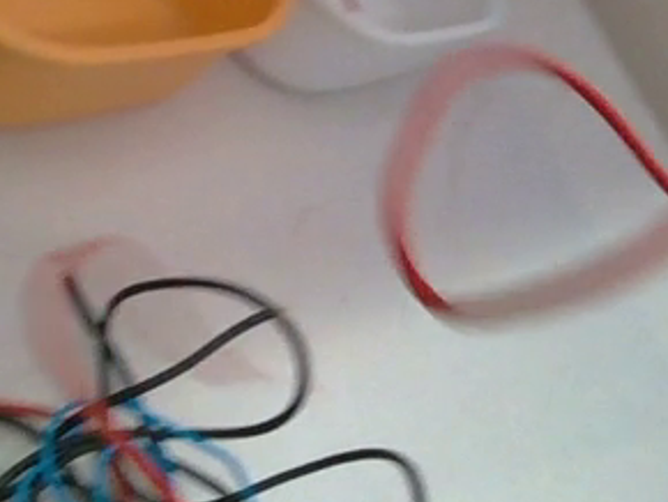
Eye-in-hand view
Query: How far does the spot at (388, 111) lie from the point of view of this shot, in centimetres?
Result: Approximately 47.5 cm
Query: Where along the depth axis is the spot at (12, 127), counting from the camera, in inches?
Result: Approximately 12.1 in
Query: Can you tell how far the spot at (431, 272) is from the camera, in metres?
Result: Approximately 0.440 m
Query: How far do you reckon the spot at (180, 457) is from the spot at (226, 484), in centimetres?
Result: Approximately 2.0 cm
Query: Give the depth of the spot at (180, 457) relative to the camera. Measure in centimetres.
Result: Approximately 30.6 cm
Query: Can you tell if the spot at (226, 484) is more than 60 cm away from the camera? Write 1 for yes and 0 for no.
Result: 0
